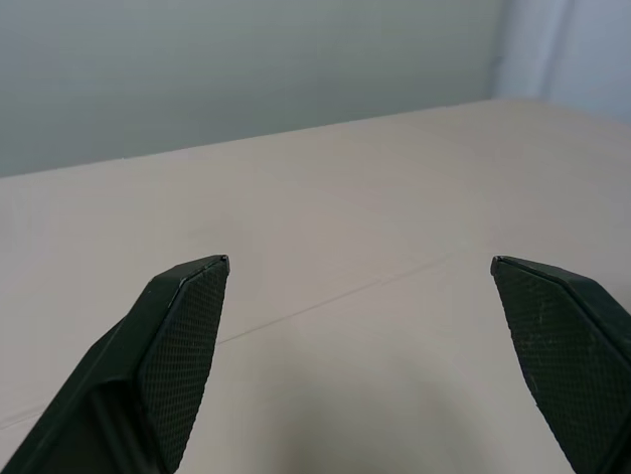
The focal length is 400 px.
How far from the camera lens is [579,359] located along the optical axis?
0.068 m

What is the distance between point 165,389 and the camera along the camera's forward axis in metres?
0.065

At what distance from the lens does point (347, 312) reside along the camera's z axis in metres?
0.274

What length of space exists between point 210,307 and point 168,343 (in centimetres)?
2.3

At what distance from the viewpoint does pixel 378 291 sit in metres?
0.295

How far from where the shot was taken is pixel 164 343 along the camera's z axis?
6.5 centimetres

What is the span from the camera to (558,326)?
0.243 feet

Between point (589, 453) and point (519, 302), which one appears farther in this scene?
point (519, 302)

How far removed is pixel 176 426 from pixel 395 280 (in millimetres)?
253

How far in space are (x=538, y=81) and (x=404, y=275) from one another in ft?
2.609

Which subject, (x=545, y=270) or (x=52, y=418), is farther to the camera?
(x=545, y=270)

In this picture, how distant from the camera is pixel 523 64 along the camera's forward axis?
87.3 centimetres

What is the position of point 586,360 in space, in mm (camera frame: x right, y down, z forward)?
(46, 21, 66)

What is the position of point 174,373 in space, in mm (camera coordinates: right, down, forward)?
(-24, 24, 68)

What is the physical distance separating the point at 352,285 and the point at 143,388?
0.248m

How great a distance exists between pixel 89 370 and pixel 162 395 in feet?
0.039

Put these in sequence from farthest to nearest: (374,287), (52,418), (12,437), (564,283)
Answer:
1. (374,287)
2. (12,437)
3. (564,283)
4. (52,418)

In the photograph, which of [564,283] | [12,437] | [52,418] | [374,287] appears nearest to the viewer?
[52,418]

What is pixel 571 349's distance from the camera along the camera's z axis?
7.0 centimetres

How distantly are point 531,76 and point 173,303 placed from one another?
101.9cm

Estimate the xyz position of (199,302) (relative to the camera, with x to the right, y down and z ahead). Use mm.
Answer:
(-24, 13, 81)

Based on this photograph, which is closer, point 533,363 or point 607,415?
point 607,415

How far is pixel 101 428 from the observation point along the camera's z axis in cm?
5.6
